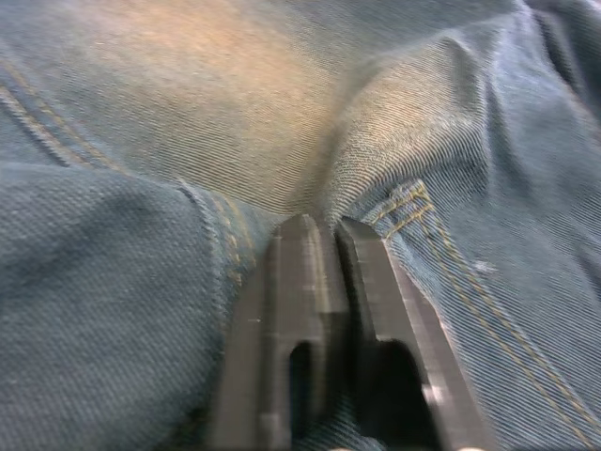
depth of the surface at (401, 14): 180 mm
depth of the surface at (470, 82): 127 mm
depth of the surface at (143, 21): 158 mm
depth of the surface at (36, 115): 112 mm
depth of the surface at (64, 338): 65 mm
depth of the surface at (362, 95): 128 mm
